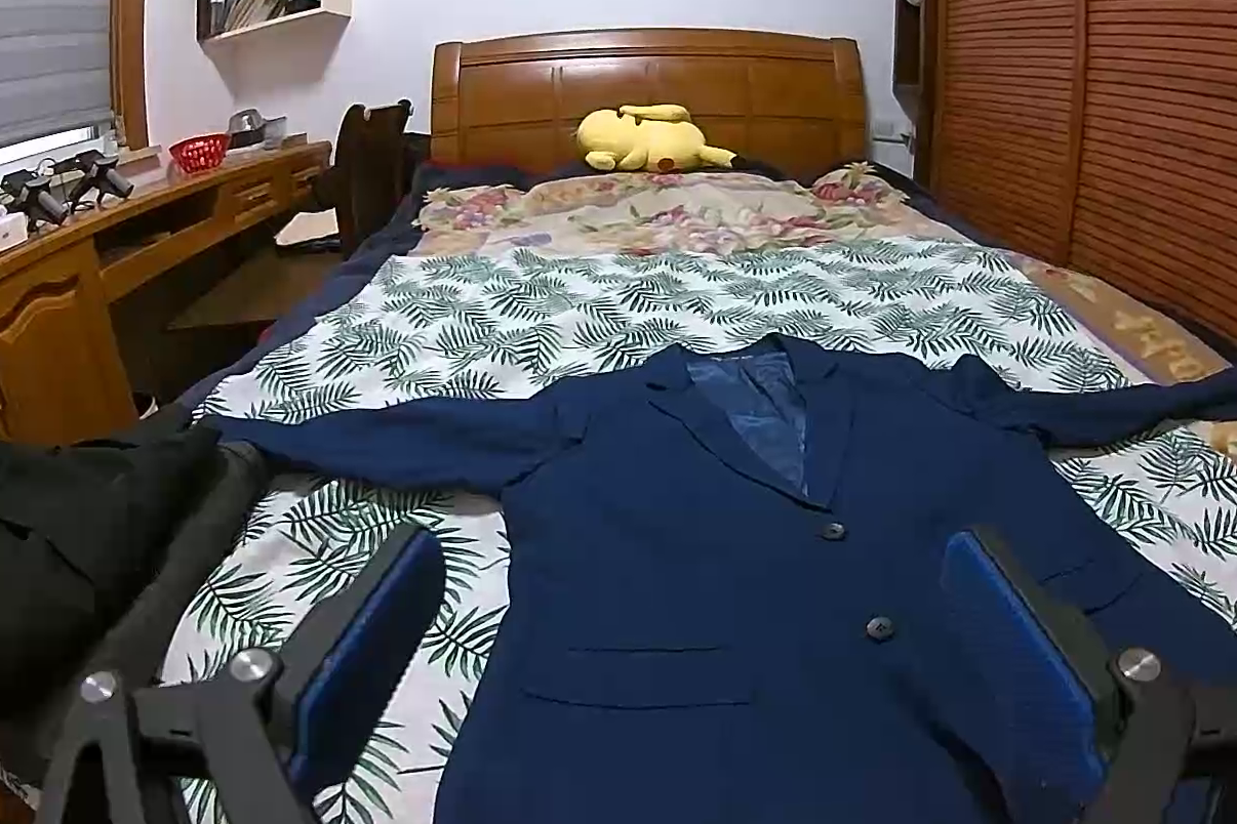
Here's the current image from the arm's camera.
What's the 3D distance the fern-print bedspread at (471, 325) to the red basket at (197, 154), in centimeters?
I get 140.1 cm.
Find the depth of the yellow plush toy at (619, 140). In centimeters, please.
Its depth is about 174.8 cm.
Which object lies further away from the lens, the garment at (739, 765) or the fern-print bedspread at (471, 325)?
It's the fern-print bedspread.
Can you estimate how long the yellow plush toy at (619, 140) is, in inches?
About 15.0 in.
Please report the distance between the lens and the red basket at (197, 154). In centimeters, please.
Looks like 137.5 cm.
